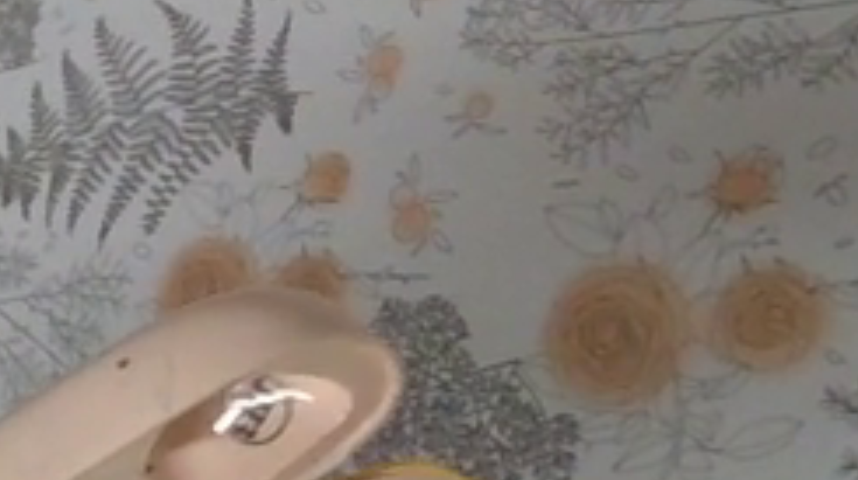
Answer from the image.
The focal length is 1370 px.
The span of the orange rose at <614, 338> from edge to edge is 4 cm.
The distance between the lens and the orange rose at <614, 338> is 38 cm.
